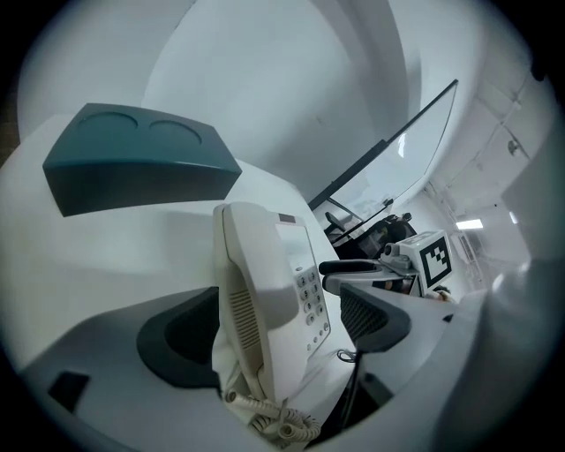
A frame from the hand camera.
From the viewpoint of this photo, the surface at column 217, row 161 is 161 millimetres away.
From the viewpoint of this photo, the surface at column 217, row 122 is 375 millimetres away.
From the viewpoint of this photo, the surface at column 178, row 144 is 125 millimetres away.
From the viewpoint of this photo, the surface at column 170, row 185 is 130 millimetres away.
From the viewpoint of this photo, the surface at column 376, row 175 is 543 millimetres away.
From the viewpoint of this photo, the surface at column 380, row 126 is 639 millimetres away.
